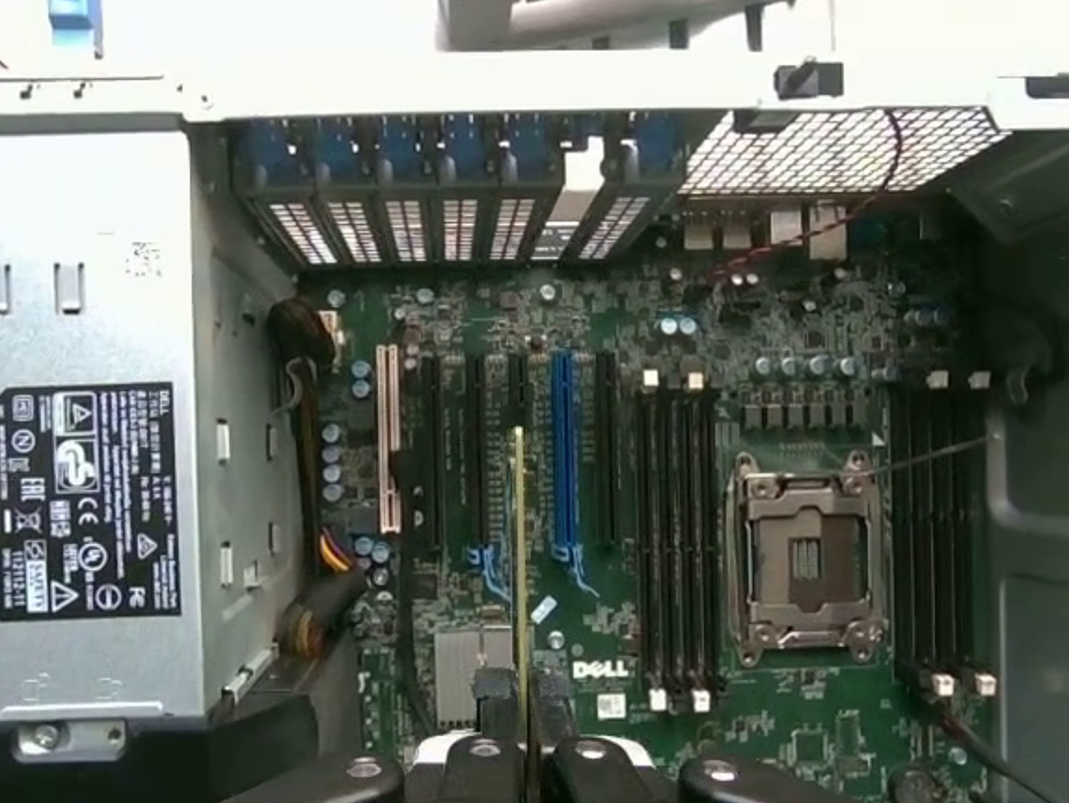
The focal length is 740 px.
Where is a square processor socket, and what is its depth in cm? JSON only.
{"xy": [805, 550], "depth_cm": 35.0}
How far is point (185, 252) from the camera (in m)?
0.201
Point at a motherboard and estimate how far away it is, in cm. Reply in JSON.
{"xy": [753, 520], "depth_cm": 34.8}
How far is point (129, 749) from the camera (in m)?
0.200
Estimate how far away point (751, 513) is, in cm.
34.6
